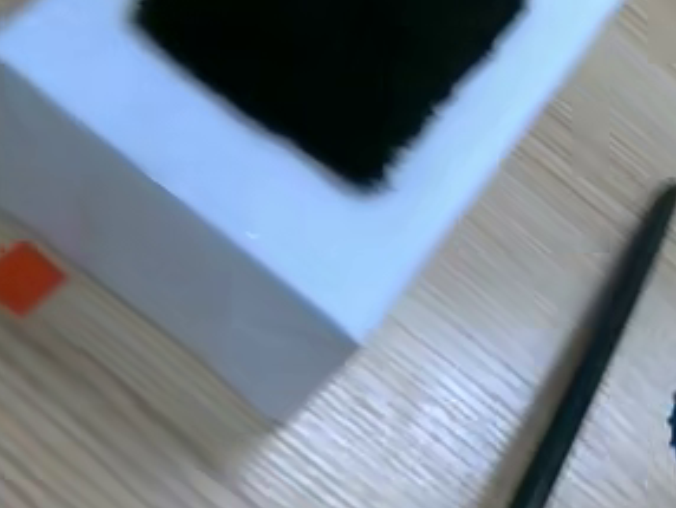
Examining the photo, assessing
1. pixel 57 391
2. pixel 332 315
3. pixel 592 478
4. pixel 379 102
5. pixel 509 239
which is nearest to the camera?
pixel 332 315

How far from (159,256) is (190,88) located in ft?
0.145

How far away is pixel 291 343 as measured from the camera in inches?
9.29

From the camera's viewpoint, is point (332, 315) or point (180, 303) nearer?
point (332, 315)

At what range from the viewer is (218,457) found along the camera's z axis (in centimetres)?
27.7

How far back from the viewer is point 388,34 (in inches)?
9.75

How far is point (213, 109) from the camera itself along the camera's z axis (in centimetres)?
23.2

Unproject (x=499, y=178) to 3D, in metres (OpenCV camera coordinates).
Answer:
(0.060, -0.027, 0.344)

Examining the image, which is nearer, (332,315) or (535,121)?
(332,315)

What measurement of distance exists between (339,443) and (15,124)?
0.131 meters

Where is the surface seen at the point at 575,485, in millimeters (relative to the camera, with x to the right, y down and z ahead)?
(80, 78, 303)

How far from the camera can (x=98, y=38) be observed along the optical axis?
232 mm

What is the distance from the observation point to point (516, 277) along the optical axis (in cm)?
32.9

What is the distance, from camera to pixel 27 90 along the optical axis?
0.737ft

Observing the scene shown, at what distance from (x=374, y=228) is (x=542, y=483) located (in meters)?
0.111

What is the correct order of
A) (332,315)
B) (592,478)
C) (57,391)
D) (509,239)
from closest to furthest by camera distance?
(332,315), (57,391), (592,478), (509,239)

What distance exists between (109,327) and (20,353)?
0.088 feet

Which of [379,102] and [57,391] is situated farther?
[57,391]

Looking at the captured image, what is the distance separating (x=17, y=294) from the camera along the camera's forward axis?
0.923 feet

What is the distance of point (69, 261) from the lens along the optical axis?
11.35 inches

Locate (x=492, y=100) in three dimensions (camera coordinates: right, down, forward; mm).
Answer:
(42, -42, 257)

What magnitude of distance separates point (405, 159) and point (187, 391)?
0.331 ft

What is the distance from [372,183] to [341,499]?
0.105 meters
